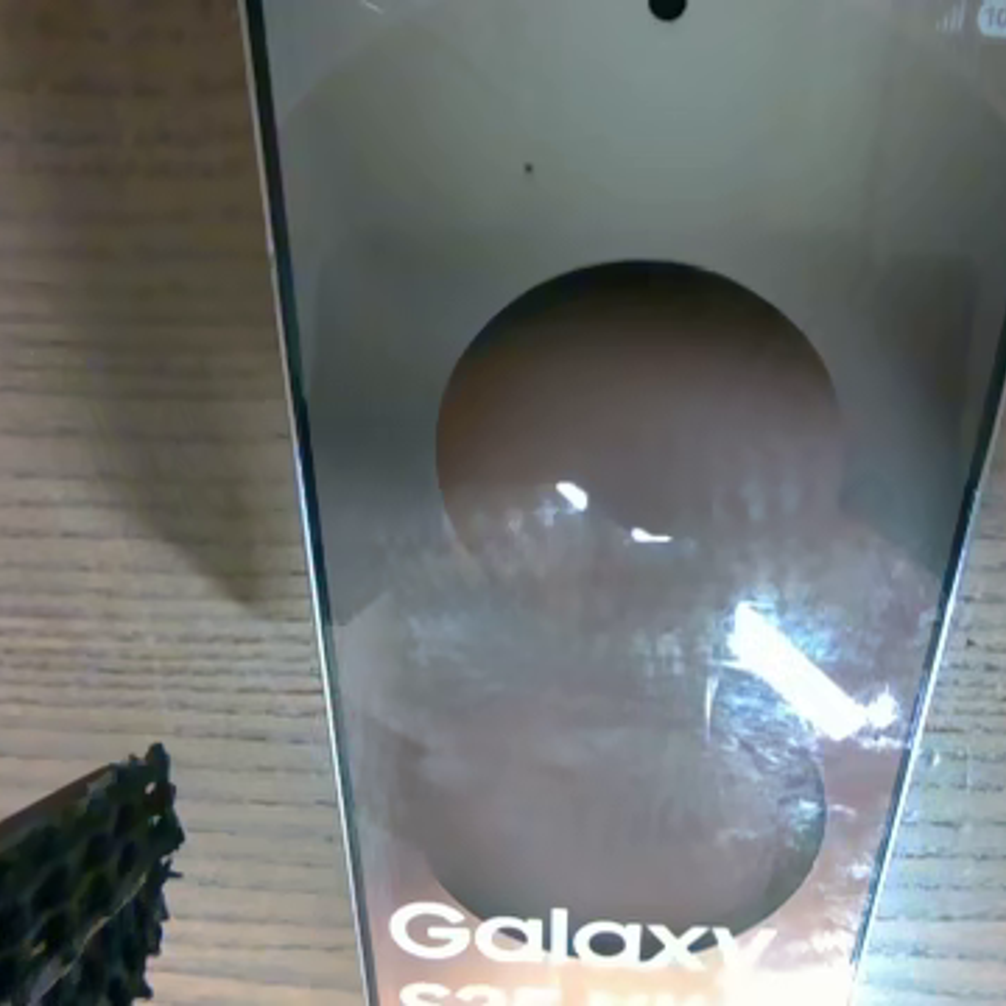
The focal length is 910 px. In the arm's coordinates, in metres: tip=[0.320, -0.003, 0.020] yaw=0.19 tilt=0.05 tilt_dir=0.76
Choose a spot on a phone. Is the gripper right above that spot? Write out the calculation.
Phone: at (658, 219)
Where the gripper would land: (615, 661)
Offset right in the image ≈ 0.004 m
Offset up in the image ≈ 0.057 m
Image right, in the arm's axes = (cos(yaw), sin(yaw)) = (cos(0.19), sin(0.19)) = (0.982, 0.189)
Image up, in the arm's axes = (-sin(yaw), cos(yaw)) = (-0.189, 0.982)
Move = offset right × image right + offset up × image up = 0.004 × (0.982, 0.189) + 0.057 × (-0.189, 0.982) = (-0.007, 0.057) m
Target = tip + move = (0.320, -0.003) + (-0.007, 0.057) = (0.313, 0.054) m
Length of the move = √((-0.007)² + 0.057²) = 0.057 m
Lined up (within 0.02 m)? 0.057 ≥ 0.02, so no
